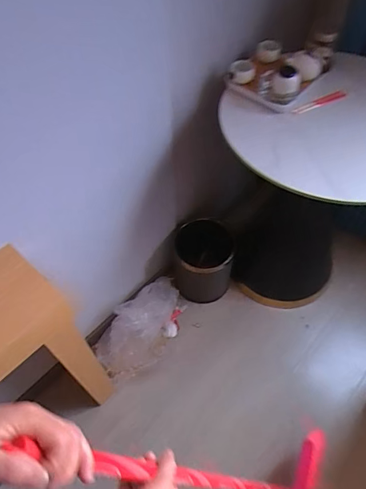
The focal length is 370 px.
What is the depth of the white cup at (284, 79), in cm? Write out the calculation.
Opposite edges: (285, 64), (285, 97)
Actual span ≈ 8.1 cm
Apparent span = 97 − 64 = 33 px
Distance from the camera = focal length × actual span / apparent span = 370 × 8.1 / 33 = 90.8 cm
